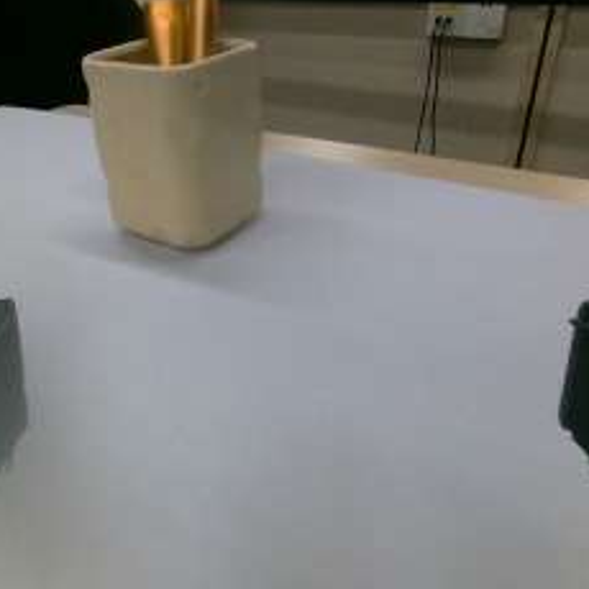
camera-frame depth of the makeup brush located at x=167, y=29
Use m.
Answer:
0.329 m
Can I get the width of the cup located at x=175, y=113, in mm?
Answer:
95 mm
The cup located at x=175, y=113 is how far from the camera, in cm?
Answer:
28.7 cm
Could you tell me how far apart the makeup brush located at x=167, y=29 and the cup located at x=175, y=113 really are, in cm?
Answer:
7.6 cm
